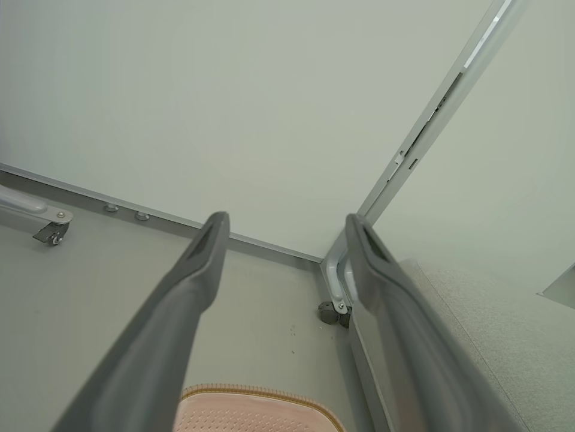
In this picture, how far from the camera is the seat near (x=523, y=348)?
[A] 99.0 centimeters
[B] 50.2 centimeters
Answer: [B] 50.2 centimeters
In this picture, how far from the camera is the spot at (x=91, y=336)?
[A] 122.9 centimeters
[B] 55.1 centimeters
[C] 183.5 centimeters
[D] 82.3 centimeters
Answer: [B] 55.1 centimeters
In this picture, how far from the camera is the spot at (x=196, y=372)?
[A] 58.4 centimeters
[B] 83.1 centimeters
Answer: [A] 58.4 centimeters
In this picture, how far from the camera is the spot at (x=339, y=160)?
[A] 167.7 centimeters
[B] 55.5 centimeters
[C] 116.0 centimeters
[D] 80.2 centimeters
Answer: [D] 80.2 centimeters
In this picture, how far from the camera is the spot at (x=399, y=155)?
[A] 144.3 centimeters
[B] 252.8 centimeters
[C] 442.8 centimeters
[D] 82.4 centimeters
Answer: [D] 82.4 centimeters
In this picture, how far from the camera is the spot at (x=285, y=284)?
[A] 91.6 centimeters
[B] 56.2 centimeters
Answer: [A] 91.6 centimeters
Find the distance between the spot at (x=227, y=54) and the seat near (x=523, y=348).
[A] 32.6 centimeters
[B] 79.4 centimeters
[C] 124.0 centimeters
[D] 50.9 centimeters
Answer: [B] 79.4 centimeters
